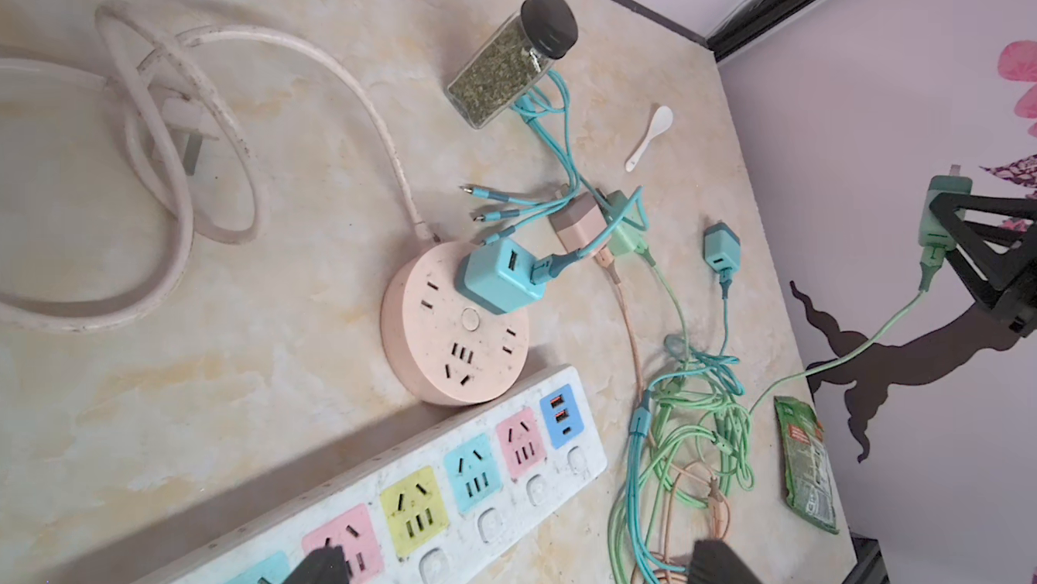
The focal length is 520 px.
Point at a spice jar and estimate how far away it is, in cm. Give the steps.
Position in the image: (535, 36)
Opposite edges: (460, 112), (567, 5)
Size in pixels = sqrt((567 - 460)**2 + (112 - 5)**2) = 151 px
Real size ~ 10.9 cm
Depth = focal length * real size / size in pixels = 520 * 10.9 / 151 = 37.5 cm
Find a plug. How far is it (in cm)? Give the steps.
Position in the image: (494, 280)
Opposite edges: (468, 255), (538, 299)
Size in pixels = sqrt((538 - 468)**2 + (299 - 255)**2) = 83 px
Real size ~ 5.1 cm
Depth = focal length * real size / size in pixels = 520 * 5.1 / 83 = 32.0 cm
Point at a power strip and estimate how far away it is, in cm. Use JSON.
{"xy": [432, 510], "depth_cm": 28.8}
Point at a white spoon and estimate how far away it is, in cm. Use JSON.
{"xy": [658, 125], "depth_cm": 61.4}
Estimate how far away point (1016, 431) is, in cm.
61.7
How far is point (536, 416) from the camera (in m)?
0.353
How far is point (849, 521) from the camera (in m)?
0.752
